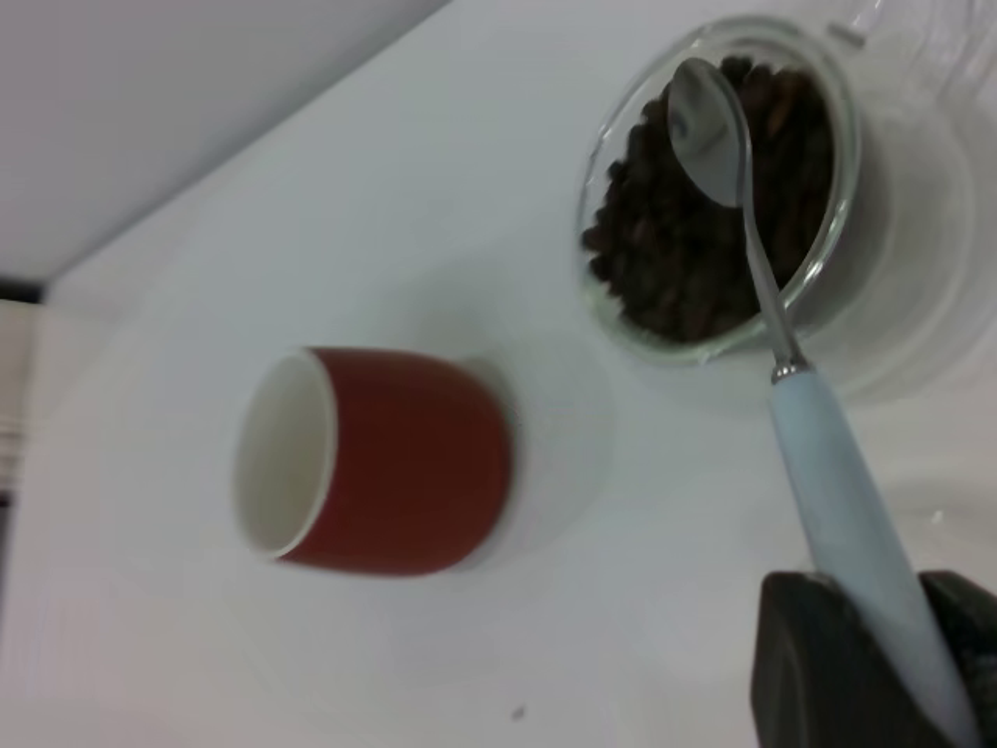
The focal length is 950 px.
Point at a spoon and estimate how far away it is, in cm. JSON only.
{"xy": [852, 541], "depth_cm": 11.6}
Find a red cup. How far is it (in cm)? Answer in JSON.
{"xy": [376, 452], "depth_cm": 34.0}
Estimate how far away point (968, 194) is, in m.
0.268
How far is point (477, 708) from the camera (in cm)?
38.3
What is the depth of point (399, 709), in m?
0.419
